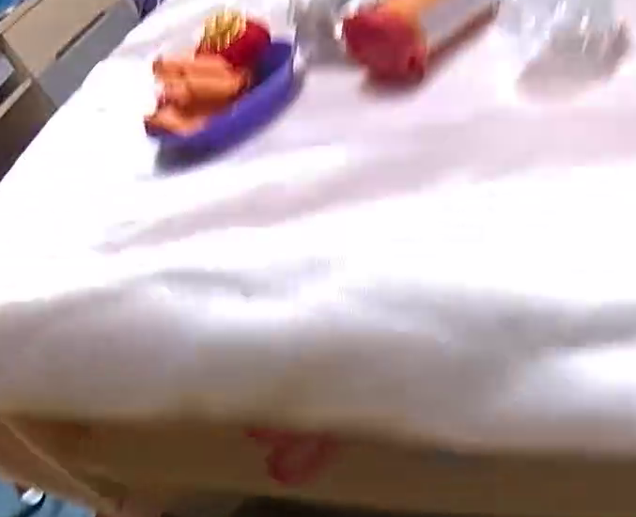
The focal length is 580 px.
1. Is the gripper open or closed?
Can't tell, no gripper clearly visible
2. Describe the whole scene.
A pale, wrinkled cloth covers most of the view. Near its far edge are a purple dish holding orange-brown items, something red and yellow beside them, a red and orange object, and some clear, shiny items. Part of some drawers shows at the top left, and the picture is blurry.
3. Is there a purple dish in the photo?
Yes, there is a purple dish near the top left.
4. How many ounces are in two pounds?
32 ounces
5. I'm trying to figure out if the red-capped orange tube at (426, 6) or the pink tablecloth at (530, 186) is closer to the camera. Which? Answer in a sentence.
That's the pink tablecloth.
